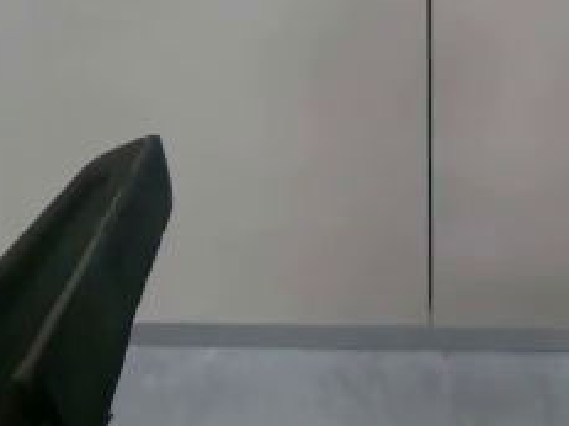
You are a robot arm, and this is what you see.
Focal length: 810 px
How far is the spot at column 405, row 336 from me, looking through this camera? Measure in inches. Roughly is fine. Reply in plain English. Along the camera's viewing axis, the spot at column 405, row 336 is 34 in out.
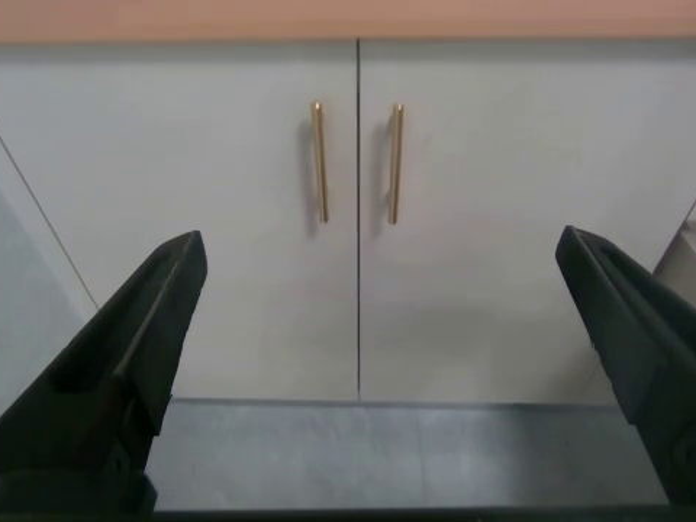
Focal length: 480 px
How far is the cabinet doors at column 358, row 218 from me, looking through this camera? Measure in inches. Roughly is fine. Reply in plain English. Along the camera's viewing axis, the cabinet doors at column 358, row 218 is 24 in out.
